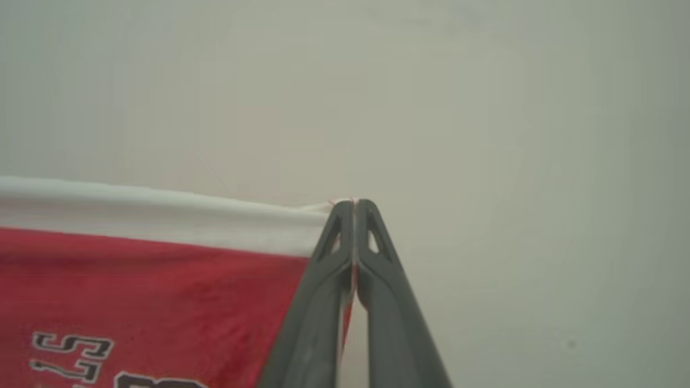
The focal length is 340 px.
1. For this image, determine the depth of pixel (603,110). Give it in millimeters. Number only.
337
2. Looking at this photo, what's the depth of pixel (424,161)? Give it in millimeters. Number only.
358
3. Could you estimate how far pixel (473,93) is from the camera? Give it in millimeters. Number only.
353
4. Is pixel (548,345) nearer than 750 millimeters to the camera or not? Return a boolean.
true
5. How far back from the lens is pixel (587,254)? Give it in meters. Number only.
0.331
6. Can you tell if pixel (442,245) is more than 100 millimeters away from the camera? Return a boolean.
true
